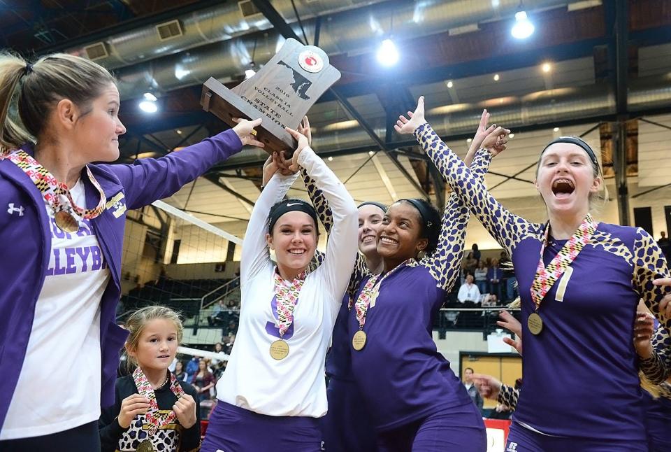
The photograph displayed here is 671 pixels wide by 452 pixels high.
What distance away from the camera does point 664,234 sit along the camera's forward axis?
13.8m

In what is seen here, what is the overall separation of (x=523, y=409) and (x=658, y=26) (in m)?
8.44

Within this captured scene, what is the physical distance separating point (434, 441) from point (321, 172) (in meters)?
1.29

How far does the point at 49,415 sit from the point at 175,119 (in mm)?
12052

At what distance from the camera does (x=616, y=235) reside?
6.62 feet

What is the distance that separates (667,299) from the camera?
5.99ft

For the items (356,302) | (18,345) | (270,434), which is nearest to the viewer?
(18,345)

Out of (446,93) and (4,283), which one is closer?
(4,283)

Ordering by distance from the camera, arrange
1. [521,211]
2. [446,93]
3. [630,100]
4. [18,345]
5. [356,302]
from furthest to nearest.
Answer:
[521,211] → [446,93] → [630,100] → [356,302] → [18,345]

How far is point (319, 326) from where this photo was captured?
2309 millimetres

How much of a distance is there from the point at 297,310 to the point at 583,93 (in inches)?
344

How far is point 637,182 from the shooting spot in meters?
14.5

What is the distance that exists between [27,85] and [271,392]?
1.39 metres

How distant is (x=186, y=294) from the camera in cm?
1817

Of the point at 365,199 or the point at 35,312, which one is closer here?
the point at 35,312

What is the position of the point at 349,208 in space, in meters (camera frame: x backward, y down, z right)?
(-2.46, -0.09, 0.07)

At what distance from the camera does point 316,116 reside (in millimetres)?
12820

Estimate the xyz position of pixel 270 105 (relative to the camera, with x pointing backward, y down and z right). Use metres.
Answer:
(-2.65, -0.62, -0.34)

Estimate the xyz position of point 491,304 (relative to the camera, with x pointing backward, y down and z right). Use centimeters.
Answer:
(-1223, 187, 372)

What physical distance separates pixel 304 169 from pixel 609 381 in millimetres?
1675

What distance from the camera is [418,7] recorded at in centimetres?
714

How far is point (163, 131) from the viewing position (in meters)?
13.5

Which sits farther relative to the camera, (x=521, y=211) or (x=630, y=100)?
(x=521, y=211)
